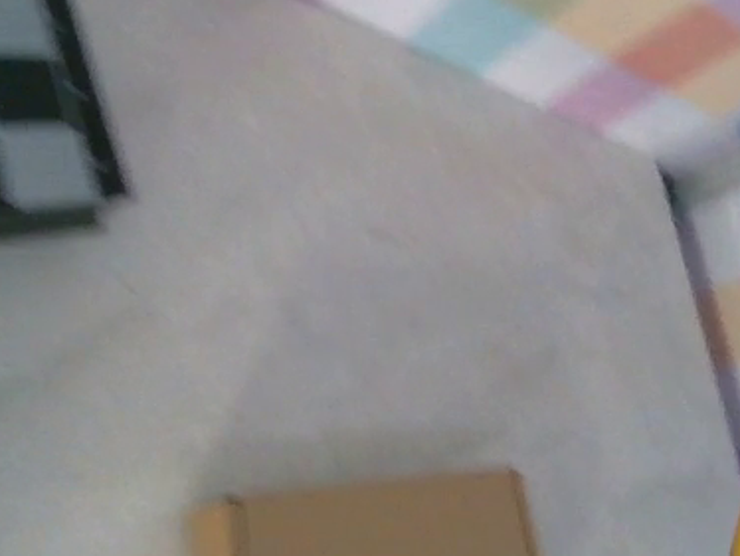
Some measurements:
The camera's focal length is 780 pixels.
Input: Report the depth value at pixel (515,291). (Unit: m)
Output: That's 0.61 m.
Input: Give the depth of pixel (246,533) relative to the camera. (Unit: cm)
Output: 35 cm.
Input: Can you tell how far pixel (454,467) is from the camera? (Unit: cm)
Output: Estimated at 50 cm.
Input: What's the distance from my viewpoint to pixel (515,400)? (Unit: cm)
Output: Maybe 57 cm.
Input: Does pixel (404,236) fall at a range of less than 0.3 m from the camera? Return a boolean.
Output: False
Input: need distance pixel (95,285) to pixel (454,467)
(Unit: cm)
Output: About 25 cm.
